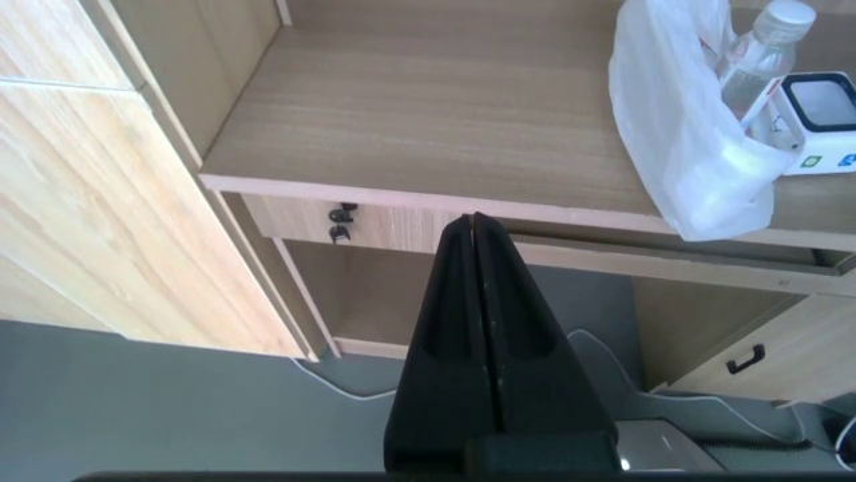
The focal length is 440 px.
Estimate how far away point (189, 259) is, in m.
0.66
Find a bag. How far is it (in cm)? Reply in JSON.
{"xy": [709, 172], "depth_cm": 40.3}
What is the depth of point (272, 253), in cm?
70.0
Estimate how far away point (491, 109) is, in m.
0.56
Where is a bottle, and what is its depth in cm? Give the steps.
Position in the image: (759, 59)
Endpoints: (739, 39), (786, 74)
Size in the image = sqrt((786 - 739)^2 + (74 - 39)^2) = 59 px
Actual size ≈ 5.2 cm
Distance = focal length * actual size / size in the image = 440 * 5.2 / 59 = 38.8 cm
